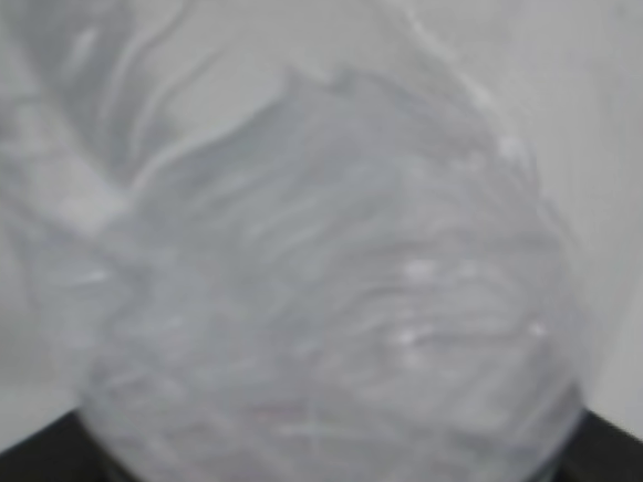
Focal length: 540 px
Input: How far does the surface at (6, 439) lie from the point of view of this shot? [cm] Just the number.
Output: 20.0
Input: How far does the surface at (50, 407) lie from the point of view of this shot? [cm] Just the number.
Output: 21.5
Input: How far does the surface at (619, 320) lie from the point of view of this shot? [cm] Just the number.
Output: 35.5
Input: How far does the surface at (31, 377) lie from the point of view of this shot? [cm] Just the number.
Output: 21.6
